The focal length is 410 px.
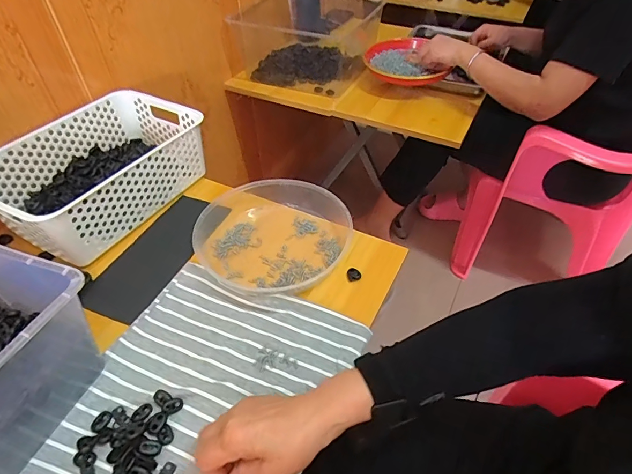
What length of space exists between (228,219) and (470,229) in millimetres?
769

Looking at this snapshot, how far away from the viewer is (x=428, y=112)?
91.7 centimetres

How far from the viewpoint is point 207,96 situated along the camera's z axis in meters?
1.010

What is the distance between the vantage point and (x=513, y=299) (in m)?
0.386

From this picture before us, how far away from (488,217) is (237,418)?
0.941 m

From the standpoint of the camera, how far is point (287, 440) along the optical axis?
34.5 centimetres

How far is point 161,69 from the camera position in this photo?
34.44 inches

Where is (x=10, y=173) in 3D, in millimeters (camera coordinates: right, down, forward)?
(-471, -97, 661)

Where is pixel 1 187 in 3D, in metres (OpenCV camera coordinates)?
(-0.478, -0.075, 0.653)

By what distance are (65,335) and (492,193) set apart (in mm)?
973

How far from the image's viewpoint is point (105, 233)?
24.26 inches

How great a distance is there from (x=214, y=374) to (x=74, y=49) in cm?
59.0

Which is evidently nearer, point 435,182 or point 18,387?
point 18,387

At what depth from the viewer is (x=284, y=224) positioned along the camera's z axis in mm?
670

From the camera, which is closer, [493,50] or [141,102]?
[141,102]

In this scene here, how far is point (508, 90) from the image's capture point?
0.807m

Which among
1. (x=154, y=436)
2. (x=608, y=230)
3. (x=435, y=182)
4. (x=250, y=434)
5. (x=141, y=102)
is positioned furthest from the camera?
(x=435, y=182)

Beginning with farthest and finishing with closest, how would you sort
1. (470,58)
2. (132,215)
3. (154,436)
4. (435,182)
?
(435,182), (470,58), (132,215), (154,436)

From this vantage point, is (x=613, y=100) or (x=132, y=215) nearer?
(x=132, y=215)

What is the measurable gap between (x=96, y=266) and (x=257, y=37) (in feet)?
2.816

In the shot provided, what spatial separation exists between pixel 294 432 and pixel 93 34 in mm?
731

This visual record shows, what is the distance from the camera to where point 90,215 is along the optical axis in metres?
0.579

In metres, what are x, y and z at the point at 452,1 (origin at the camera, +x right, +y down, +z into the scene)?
(0.523, -0.898, 1.535)
